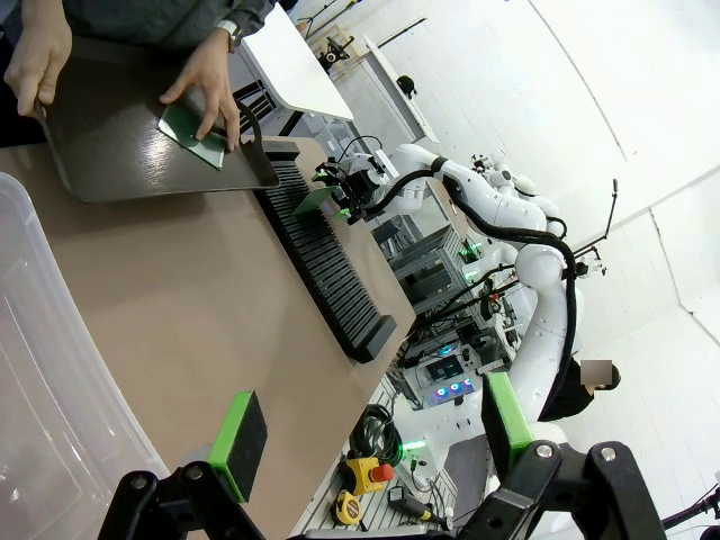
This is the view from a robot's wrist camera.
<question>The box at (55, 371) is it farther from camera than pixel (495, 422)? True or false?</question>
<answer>true</answer>
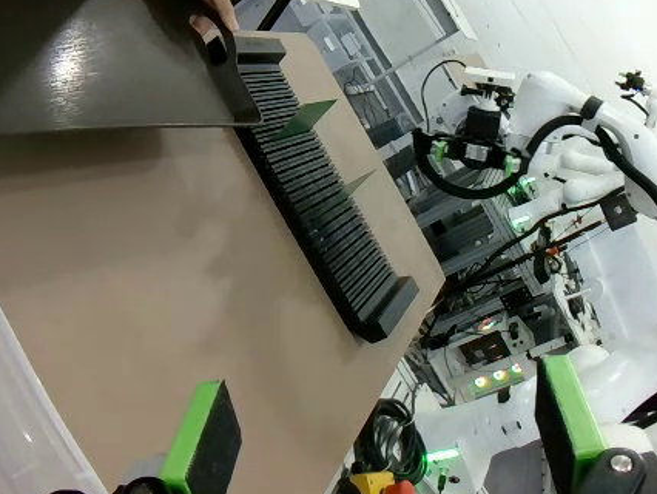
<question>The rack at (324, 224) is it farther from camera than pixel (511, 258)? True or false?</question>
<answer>false</answer>
